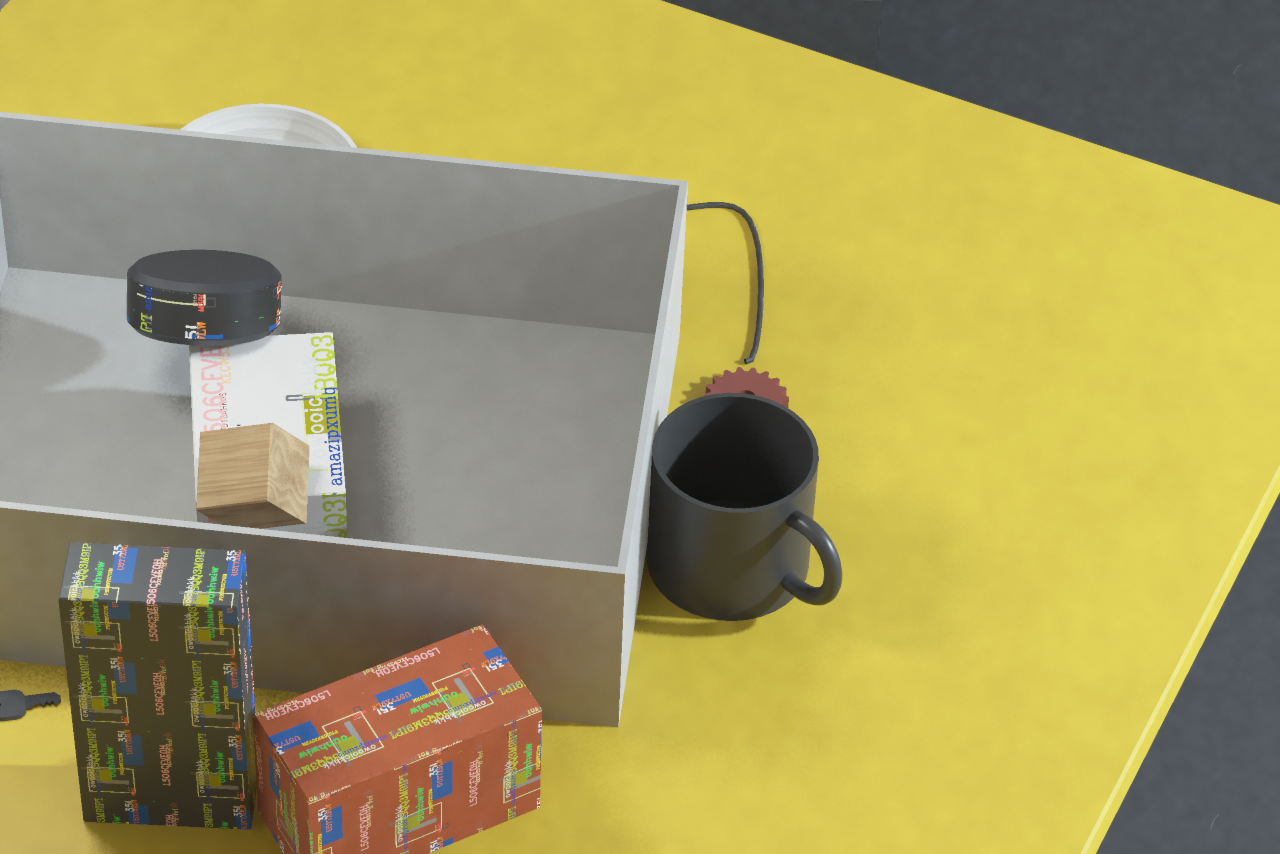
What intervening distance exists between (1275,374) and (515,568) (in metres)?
0.525

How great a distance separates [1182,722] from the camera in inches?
116.79

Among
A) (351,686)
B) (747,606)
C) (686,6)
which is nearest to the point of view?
(351,686)

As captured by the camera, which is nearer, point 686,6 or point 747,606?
point 747,606

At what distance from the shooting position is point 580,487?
2.150m

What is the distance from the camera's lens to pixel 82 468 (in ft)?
7.047

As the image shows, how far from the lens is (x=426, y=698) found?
1.938 metres

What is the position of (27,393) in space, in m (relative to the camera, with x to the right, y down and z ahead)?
(-0.347, -0.019, 2.188)

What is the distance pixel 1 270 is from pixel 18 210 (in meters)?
0.040

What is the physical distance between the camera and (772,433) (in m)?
2.098

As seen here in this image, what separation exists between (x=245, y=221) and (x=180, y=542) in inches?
11.84

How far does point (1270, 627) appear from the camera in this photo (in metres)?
3.038

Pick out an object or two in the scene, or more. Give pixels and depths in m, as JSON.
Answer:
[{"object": "cube", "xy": [253, 476], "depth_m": 2.010}, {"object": "box", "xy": [401, 753], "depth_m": 1.912}]

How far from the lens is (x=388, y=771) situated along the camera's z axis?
1.905 metres

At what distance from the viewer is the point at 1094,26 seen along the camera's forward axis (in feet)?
11.655

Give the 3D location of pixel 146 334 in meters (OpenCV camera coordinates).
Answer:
(-0.271, -0.051, 2.118)

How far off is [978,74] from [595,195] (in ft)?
4.549

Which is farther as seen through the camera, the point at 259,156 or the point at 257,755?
the point at 259,156
